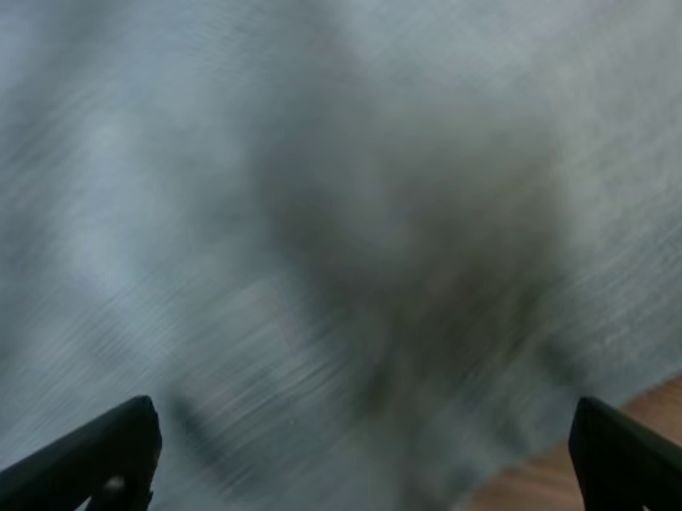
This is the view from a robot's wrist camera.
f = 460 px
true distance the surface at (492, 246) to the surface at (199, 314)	8.3 centimeters
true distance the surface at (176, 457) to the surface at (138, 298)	5.1 centimeters
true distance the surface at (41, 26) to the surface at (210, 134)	3.7 centimeters
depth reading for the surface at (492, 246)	13.2 centimeters
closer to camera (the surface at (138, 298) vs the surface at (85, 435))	The surface at (85, 435)
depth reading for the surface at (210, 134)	10.7 centimeters
